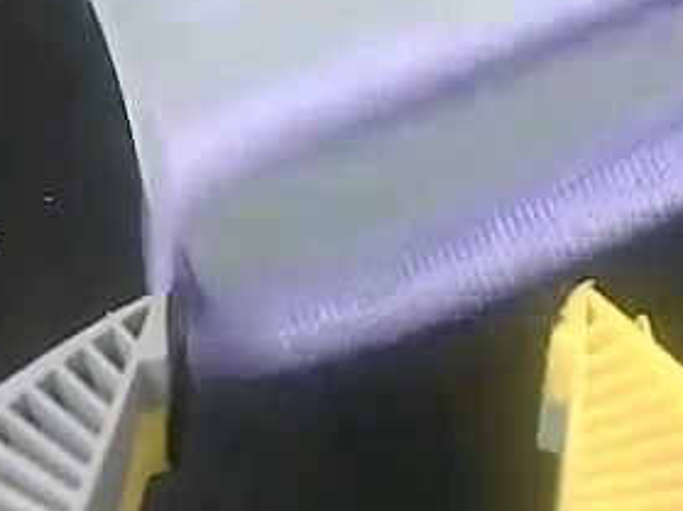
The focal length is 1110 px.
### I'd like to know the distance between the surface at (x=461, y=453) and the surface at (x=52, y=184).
116 mm

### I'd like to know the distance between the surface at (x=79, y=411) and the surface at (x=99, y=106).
192 mm

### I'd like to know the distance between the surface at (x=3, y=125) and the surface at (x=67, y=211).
35 mm

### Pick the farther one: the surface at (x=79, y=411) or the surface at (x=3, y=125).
the surface at (x=3, y=125)

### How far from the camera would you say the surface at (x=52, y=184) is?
268 mm

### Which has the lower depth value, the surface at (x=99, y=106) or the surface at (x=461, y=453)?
the surface at (x=461, y=453)

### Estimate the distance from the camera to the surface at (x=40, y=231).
259 mm

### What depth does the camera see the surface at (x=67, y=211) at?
263 mm

